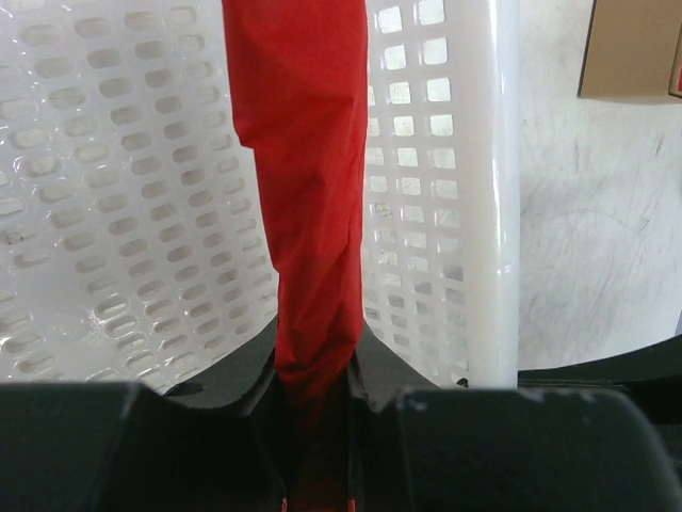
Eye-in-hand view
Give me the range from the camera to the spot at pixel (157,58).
0.159 metres.
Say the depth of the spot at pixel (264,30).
0.063 metres.
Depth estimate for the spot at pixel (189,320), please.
0.197 metres.
